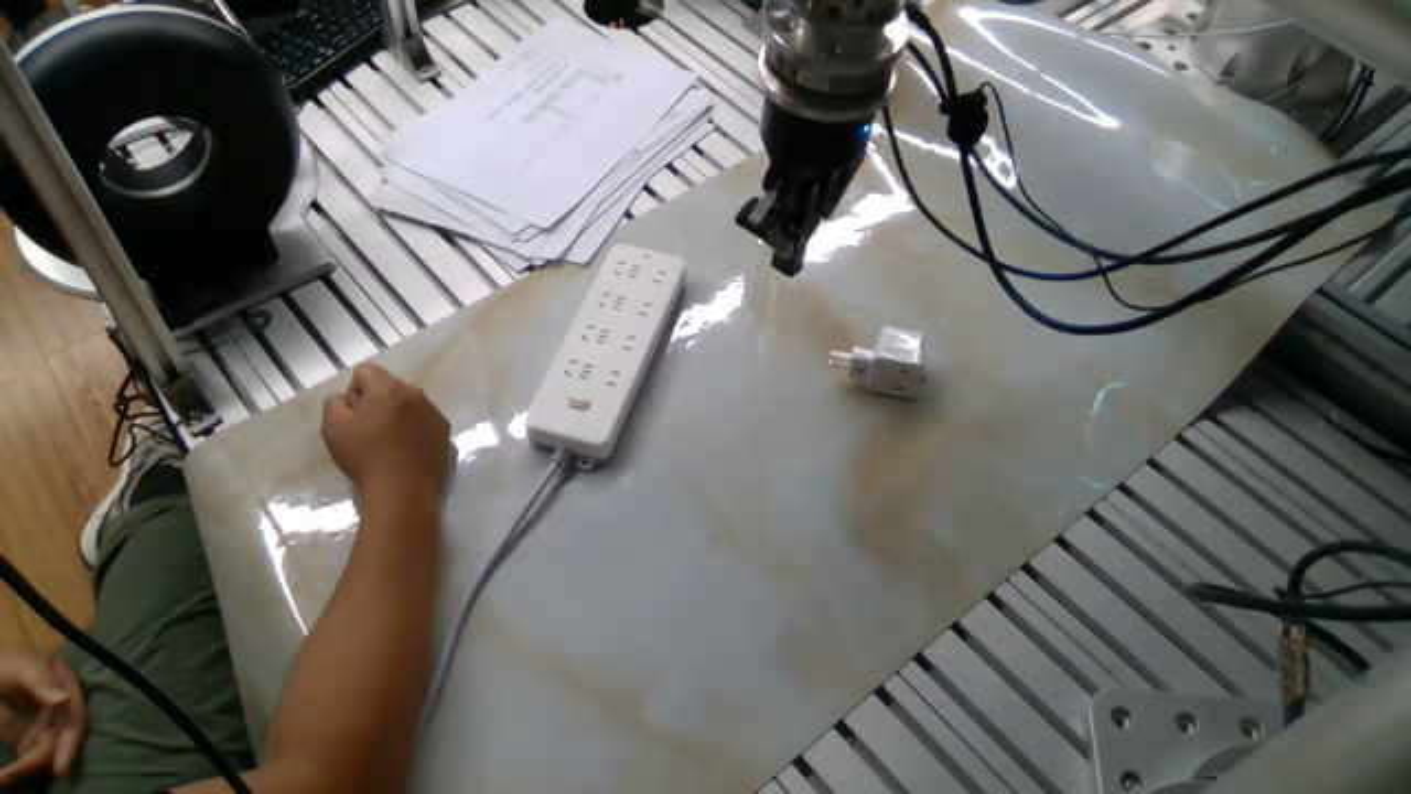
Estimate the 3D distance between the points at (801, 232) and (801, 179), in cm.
5.9
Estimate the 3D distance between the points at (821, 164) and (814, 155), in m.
0.009
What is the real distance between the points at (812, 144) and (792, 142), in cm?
1.4
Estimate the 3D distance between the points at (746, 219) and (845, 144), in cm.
8.4
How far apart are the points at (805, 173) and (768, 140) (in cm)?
3.8
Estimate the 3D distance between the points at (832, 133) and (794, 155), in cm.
3.0
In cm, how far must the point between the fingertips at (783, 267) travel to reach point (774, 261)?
1.7
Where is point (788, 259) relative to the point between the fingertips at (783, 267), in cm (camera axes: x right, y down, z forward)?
0.2, -0.4, -2.1
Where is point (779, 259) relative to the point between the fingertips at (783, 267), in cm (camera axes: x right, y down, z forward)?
-0.5, -0.4, -2.3
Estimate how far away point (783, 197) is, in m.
0.699
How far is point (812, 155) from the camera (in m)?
0.667
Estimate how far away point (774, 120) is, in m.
0.665
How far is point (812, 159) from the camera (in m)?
0.670
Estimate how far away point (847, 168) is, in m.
0.754
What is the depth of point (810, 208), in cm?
72.6
